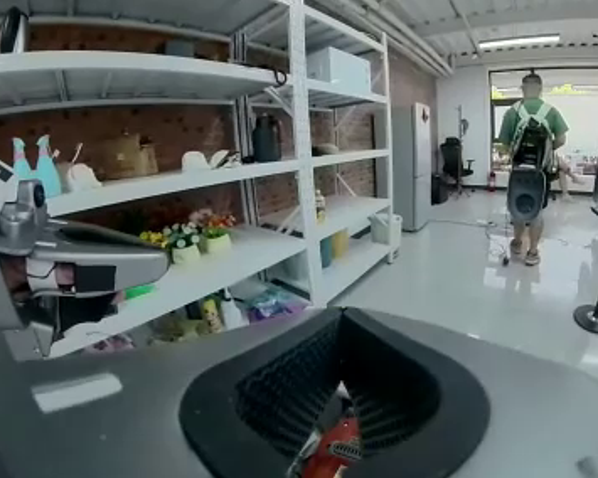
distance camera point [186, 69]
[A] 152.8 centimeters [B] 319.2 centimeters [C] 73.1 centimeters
C
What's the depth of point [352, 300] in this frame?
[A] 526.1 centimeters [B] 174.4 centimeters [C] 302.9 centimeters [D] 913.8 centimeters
B
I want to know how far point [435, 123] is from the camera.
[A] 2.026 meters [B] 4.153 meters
B
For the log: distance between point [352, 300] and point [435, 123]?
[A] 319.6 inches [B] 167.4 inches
B
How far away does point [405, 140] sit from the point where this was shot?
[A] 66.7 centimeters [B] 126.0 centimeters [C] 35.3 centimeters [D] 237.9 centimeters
D
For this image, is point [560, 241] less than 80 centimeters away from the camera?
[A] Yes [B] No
B
